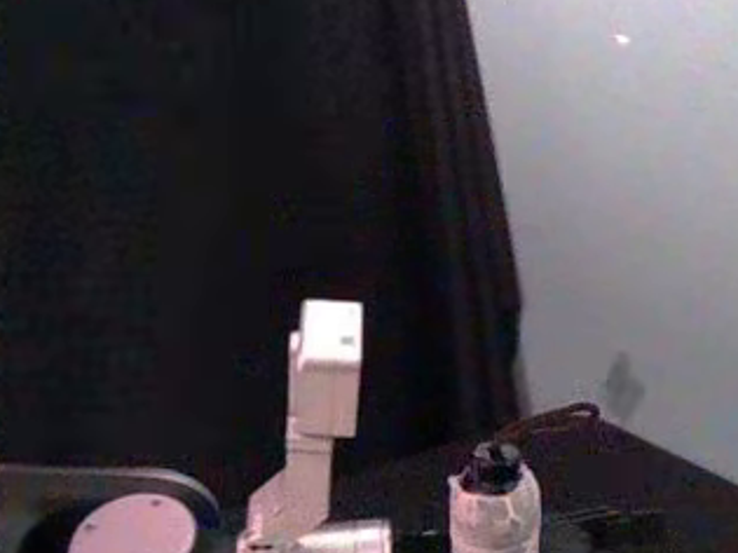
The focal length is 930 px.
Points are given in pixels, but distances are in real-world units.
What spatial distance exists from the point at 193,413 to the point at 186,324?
0.092 meters

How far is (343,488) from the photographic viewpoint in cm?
89.5

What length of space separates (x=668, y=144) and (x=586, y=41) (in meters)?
0.139

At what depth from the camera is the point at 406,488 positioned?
2.847 feet

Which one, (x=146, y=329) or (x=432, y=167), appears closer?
(x=146, y=329)

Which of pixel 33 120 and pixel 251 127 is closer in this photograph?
pixel 33 120

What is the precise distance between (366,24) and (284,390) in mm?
400

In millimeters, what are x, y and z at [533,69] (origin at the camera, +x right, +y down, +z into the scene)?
(166, -206, 941)

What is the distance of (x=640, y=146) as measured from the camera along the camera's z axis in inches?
31.68

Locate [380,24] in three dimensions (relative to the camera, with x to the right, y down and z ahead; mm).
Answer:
(15, -267, 1026)

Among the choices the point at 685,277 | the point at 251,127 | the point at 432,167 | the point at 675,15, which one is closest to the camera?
the point at 675,15

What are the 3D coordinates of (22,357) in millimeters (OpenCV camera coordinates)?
(-320, 77, 881)

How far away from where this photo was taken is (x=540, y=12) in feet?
2.990

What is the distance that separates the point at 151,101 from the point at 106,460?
1.149ft

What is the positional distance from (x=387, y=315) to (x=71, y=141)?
37.3 cm

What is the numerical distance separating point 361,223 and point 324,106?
0.129m

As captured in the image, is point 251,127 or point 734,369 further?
point 251,127

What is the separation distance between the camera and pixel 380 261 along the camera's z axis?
1044 millimetres

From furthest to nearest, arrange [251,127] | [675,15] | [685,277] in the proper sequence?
[251,127]
[685,277]
[675,15]

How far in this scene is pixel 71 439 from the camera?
903mm

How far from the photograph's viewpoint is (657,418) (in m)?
0.859

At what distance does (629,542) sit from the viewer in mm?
476

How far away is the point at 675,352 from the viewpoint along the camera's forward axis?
0.812 meters
